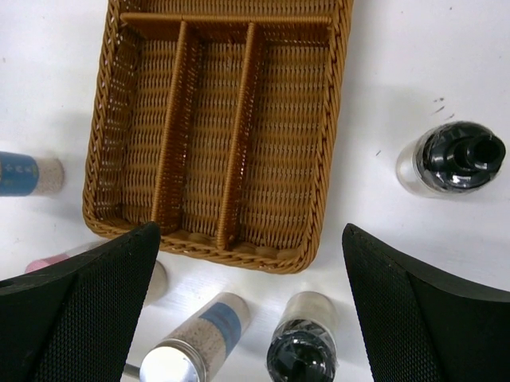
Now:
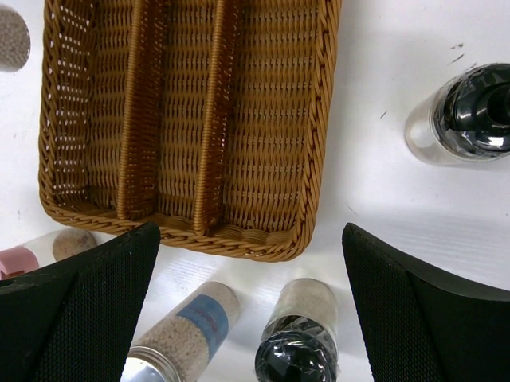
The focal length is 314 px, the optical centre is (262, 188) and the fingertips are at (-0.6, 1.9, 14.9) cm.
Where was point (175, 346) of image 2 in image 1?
[200, 341]
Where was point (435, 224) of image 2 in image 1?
[421, 246]
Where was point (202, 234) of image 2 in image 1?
[222, 248]
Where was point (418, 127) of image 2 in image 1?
[405, 166]
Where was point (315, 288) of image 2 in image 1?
[317, 299]
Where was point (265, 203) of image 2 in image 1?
[276, 224]
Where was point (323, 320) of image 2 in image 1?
[325, 324]
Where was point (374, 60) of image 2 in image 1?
[371, 108]
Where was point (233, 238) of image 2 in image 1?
[249, 253]
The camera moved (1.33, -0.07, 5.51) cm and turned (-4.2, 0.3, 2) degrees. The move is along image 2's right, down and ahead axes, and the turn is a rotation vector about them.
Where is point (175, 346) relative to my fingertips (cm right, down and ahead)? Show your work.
Match in image 1: (200, 341)
Lens distortion: small
Corrected for the turn = (200, 341) rotated by (4.2, -0.3, -2) degrees = (205, 316)
Parallax in x = 205 - 175 = 30 px
Pixels from centre = 205 - 262 = -57 px
Depth = (focal length · move right - pixels from centre · move ahead) / parallax = (314 · 1.33 - (-57) · 5.51) / 30 = (417.62 - (-314.07)) / 30 = 731.69 / 30 = 24.4 cm
Right of the camera = (x - centre x) · depth / focal length = (175 - 262) · 24.4 / 314 = -6.8 cm
Down from the camera = (y - centre y) · depth / focal length = (346 - 188) · 24.4 / 314 = 12.3 cm
Offset = (right, down, depth) - fingertips = (-6.8, 12.3, 24.4) - (-0.6, 1.9, 14.9) = (-6.2, 10.4, 9.5) cm
Is that point where the fingertips would close? no
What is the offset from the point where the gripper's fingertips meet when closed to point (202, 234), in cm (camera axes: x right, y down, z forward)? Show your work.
Match in image 1: (222, 248)
Lens distortion: small, but the shift is too small to rely on once the turn is undone
Depth ≈ 29.3 cm
Right of the camera = (x - centre x) · depth / focal length = (202 - 262) · 29.3 / 314 = -5.6 cm
Down from the camera = (y - centre y) · depth / focal length = (234 - 188) · 29.3 / 314 = 4.3 cm
Offset = (right, down, depth) - fingertips = (-5.6, 4.3, 29.3) - (-0.6, 1.9, 14.9) = (-5.0, 2.4, 14.4) cm
Is that point where the fingertips would close? no
